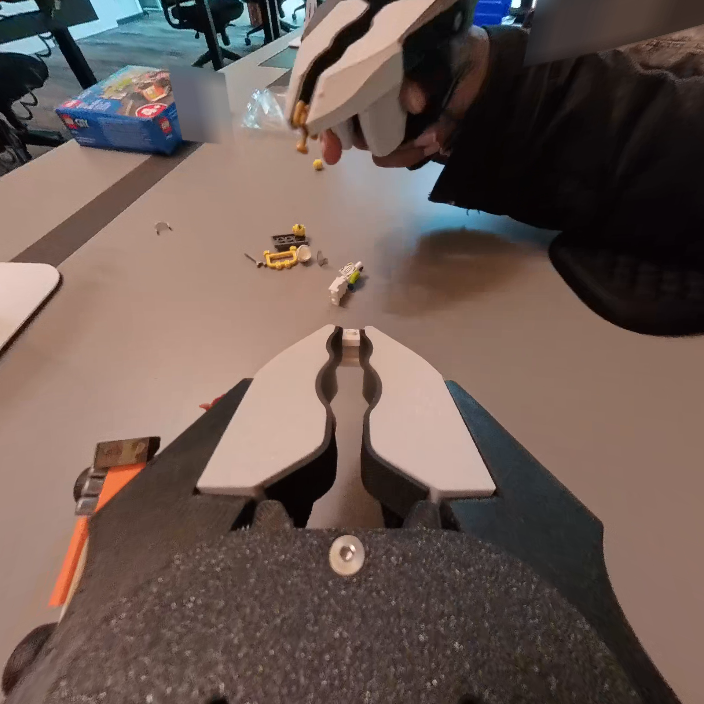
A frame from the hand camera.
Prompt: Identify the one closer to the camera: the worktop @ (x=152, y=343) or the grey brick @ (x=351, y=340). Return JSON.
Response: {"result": "grey brick"}

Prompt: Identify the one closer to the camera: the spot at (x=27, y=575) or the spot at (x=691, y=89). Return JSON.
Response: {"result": "spot at (x=27, y=575)"}

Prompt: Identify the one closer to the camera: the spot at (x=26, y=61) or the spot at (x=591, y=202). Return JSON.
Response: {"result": "spot at (x=591, y=202)"}

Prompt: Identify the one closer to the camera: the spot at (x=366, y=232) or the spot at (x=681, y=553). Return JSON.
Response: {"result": "spot at (x=681, y=553)"}

